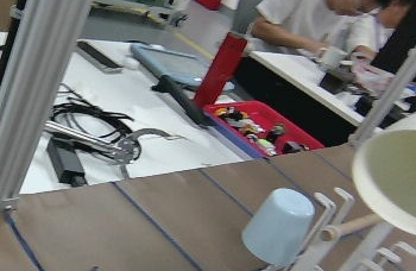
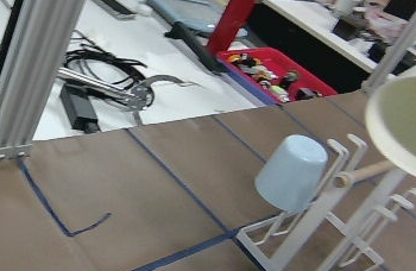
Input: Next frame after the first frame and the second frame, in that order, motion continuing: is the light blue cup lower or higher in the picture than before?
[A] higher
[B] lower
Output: A
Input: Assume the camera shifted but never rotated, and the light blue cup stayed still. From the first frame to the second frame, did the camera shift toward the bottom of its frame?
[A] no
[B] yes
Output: B
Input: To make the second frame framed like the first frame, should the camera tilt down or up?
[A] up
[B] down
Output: A
